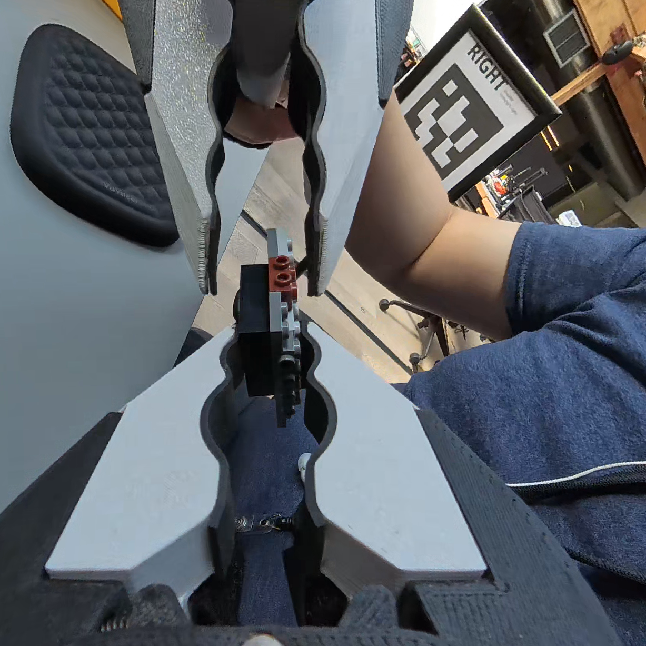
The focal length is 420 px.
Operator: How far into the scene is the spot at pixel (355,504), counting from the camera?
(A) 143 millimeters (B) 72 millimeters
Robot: B
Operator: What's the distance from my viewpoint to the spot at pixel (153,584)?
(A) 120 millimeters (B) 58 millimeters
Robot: B
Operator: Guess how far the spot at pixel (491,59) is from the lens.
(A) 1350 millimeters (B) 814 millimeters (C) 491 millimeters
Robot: B
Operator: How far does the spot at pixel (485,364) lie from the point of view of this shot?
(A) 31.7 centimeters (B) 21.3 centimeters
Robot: A
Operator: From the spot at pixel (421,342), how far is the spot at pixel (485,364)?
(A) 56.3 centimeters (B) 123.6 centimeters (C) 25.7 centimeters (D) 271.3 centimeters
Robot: D
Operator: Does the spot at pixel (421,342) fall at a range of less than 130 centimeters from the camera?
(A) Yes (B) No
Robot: B
